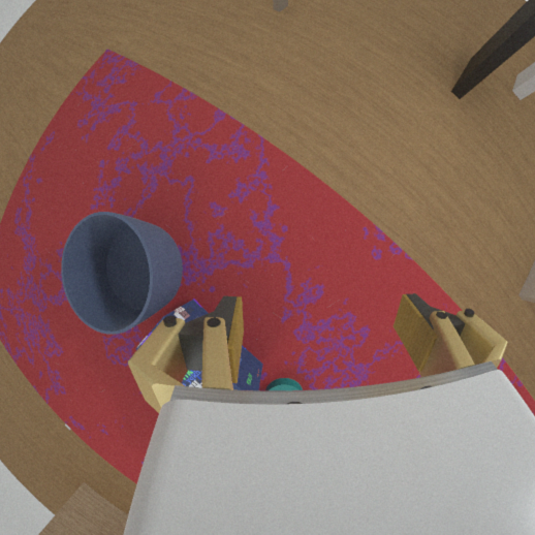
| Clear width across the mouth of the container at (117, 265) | 120 mm |
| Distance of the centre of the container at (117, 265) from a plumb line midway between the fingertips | 200 mm |
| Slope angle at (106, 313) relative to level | 87° |
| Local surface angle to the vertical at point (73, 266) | 2° |
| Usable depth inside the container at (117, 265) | 82 mm |
